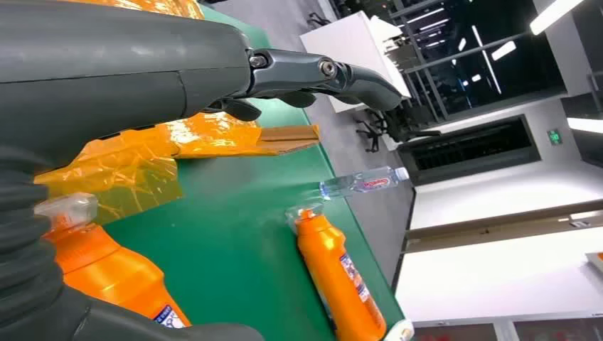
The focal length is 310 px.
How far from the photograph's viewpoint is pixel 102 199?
224 mm
